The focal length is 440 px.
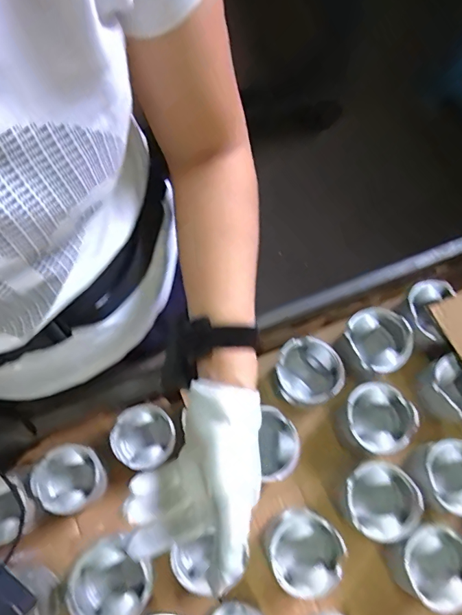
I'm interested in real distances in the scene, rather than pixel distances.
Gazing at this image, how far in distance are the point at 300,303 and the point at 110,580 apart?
46.1cm

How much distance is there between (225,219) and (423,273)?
18.86 inches

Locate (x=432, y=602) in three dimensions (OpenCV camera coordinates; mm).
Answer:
(243, 355, 524)

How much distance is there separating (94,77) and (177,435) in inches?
21.13

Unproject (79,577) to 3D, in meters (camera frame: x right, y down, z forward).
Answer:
(-0.179, 0.322, 0.529)

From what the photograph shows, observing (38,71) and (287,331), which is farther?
(287,331)

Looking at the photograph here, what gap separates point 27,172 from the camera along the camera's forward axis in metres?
0.223

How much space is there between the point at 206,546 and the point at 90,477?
0.212 meters

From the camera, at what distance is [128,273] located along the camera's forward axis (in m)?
0.389

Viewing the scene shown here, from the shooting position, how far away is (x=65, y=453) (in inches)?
25.91

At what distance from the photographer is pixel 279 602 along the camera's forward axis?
1.926 feet

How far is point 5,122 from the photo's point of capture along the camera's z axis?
0.657 feet

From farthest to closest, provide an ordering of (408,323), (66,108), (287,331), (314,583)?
(287,331), (408,323), (314,583), (66,108)

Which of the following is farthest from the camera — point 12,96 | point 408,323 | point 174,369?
point 408,323

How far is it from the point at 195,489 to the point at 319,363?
0.316 meters

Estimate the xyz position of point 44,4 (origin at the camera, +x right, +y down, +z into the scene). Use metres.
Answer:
(-0.075, -0.122, 0.180)

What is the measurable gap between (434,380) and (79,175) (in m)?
0.558

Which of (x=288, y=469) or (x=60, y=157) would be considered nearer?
(x=60, y=157)

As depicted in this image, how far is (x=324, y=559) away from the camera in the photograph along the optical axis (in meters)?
0.574

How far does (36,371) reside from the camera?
0.401 metres

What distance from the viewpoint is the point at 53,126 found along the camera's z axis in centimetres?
21.8

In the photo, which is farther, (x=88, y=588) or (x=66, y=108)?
(x=88, y=588)

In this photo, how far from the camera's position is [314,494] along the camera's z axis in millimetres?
641
